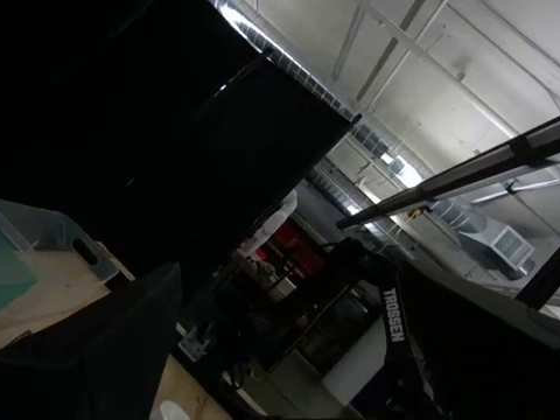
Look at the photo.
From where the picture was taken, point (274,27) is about 390 cm away.
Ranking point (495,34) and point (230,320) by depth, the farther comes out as point (495,34).
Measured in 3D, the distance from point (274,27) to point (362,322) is 346 cm.
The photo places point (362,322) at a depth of 457 cm.
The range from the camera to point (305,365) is 462 cm.
